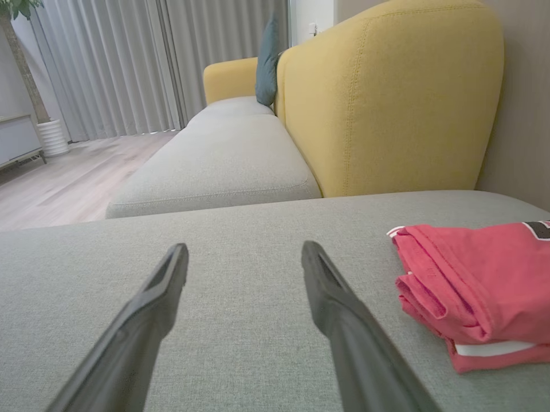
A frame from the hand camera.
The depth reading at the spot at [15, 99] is 2.70 meters.
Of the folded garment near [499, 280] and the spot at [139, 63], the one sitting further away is the spot at [139, 63].
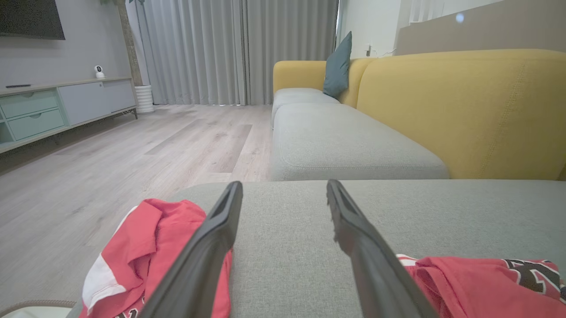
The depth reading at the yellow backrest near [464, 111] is 0.66 meters.
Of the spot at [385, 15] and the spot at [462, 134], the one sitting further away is the spot at [385, 15].
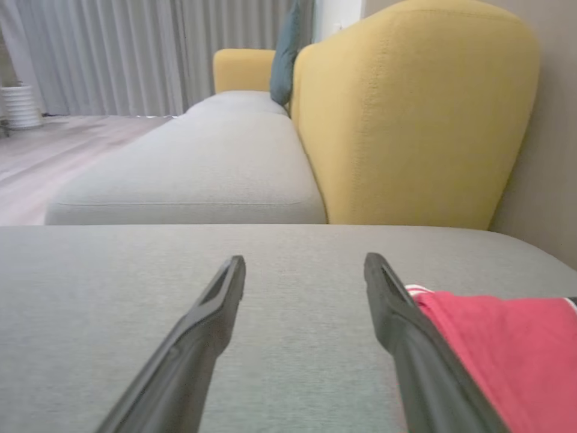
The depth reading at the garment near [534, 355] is 0.16 meters.
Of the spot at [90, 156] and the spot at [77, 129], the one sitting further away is the spot at [77, 129].
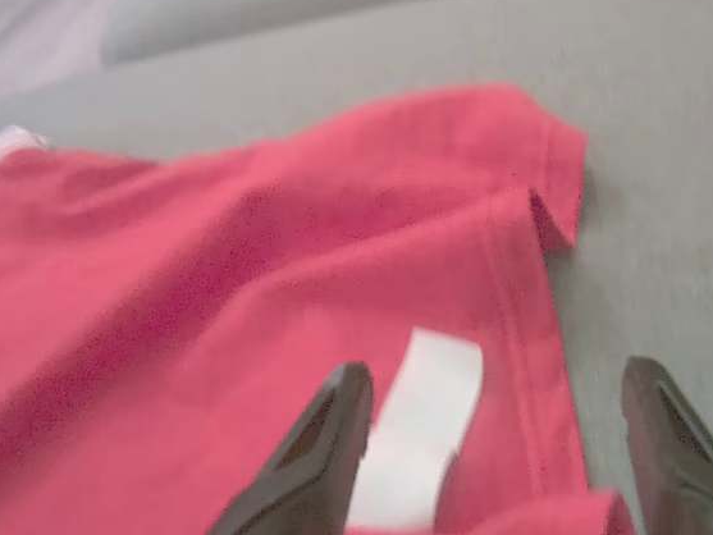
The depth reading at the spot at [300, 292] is 0.22 meters.
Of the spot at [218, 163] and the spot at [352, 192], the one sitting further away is the spot at [218, 163].
